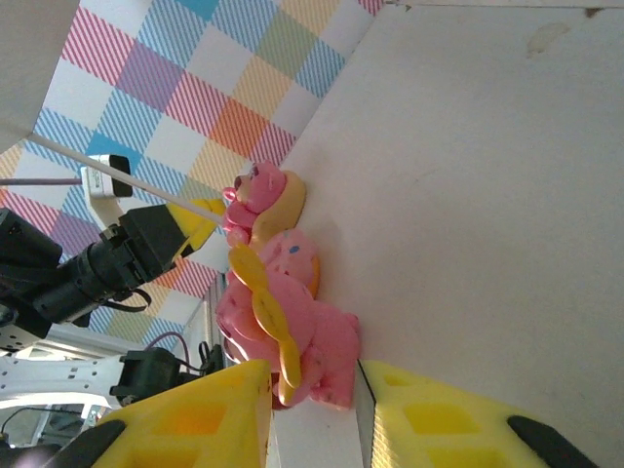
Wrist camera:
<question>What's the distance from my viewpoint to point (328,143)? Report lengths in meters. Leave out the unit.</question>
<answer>0.247</answer>
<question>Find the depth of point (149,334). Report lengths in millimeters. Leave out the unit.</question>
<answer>906</answer>
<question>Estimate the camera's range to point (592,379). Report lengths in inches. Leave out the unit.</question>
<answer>3.2</answer>
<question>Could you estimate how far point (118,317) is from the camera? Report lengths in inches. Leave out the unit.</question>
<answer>34.0</answer>
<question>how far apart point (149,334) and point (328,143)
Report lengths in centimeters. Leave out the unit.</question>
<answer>82.0</answer>
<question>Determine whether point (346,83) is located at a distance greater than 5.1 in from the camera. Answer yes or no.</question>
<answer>Yes</answer>
